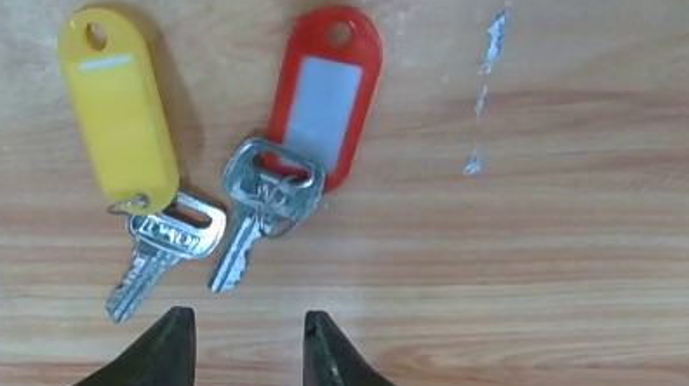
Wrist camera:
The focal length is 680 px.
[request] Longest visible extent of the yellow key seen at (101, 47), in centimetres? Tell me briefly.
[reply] Roughly 4.8 cm at its longest.
